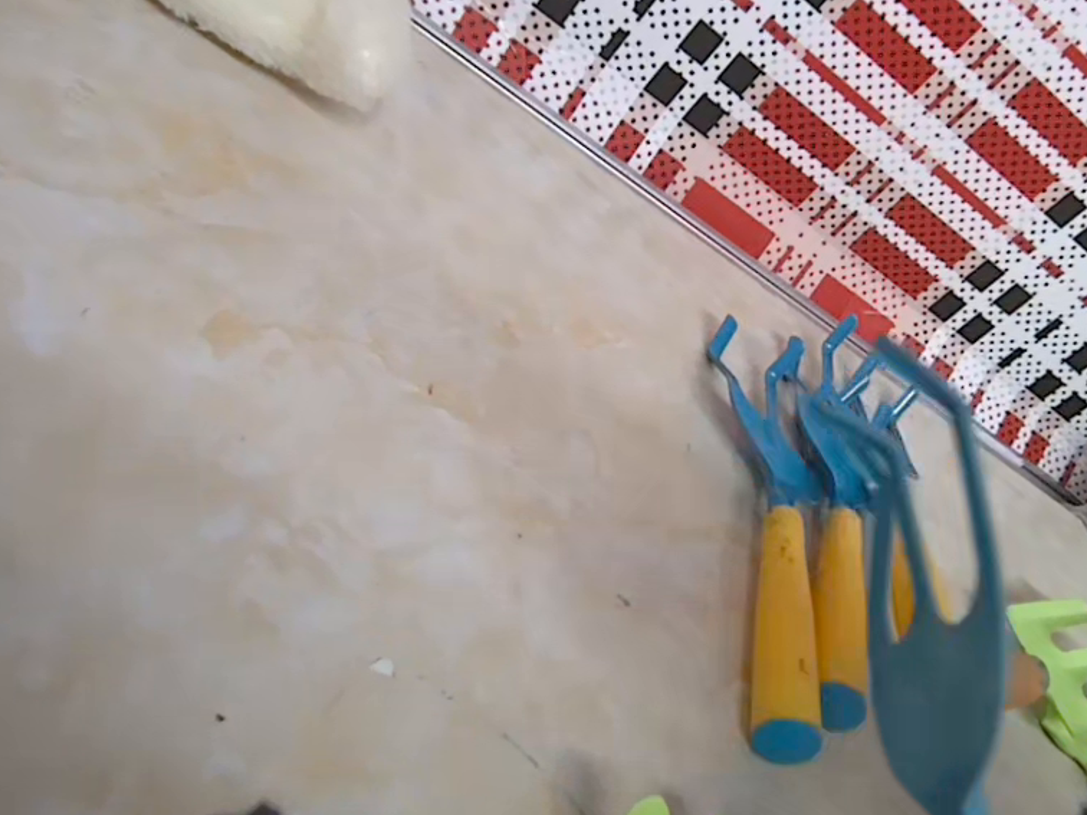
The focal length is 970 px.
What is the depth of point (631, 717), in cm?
31.9
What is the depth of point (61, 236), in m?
0.286
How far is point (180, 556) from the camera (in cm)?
25.3
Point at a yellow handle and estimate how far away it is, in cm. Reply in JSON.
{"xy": [780, 680], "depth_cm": 34.5}
